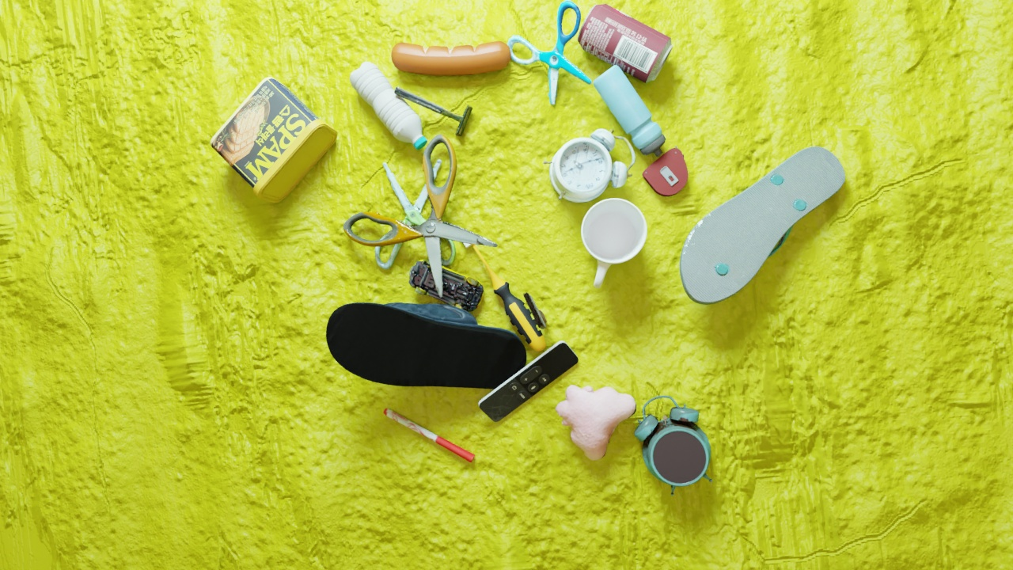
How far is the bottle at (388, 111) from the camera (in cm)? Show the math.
Edges: (357, 68), (423, 147)
Physical size across the line of sight: about 14.1 cm
Apparent size = sqrt((423 - 357)^2 + (147 - 68)^2) = 103 px
Focal length: about 730 px
Distance = focal length * physical size / apparent size = 730 * 14.1 / 103 = 99.9 cm
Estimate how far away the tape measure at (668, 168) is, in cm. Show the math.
Edges: (646, 181), (681, 152)
Physical size across the line of sight: about 6.1 cm
Apparent size = sqrt((681 - 646)^2 + (181 - 152)^2) = 45 px
Distance = focal length * physical size / apparent size = 730 * 6.1 / 45 = 99.0 cm
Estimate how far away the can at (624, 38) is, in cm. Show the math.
Edges: (582, 24), (662, 66)
Physical size across the line of sight: about 11.9 cm
Apparent size = sqrt((662 - 582)^2 + (66 - 24)^2) = 90 px
Distance = focal length * physical size / apparent size = 730 * 11.9 / 90 = 96.5 cm
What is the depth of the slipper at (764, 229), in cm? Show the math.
Edges: (827, 149), (686, 293)
Physical size across the line of sight: about 26.2 cm
Apparent size = sqrt((827 - 686)^2 + (293 - 149)^2) = 202 px
Distance = focal length * physical size / apparent size = 730 * 26.2 / 202 = 94.7 cm
